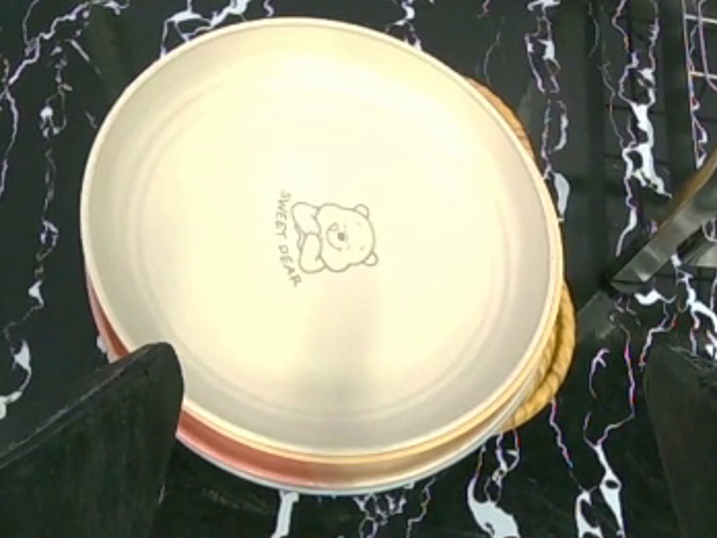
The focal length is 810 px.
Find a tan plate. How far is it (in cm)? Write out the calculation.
Location: (314, 213)
Opposite edges: (87, 263), (552, 212)
Apparent span = √((552 - 87)² + (263 - 212)²) = 468 px
True span ≈ 19.7 cm
Depth = focal length · true span / apparent span = 810 · 19.7 / 468 = 34.1 cm
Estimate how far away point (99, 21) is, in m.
0.465
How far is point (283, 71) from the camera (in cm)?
36.2
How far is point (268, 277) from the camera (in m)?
0.338
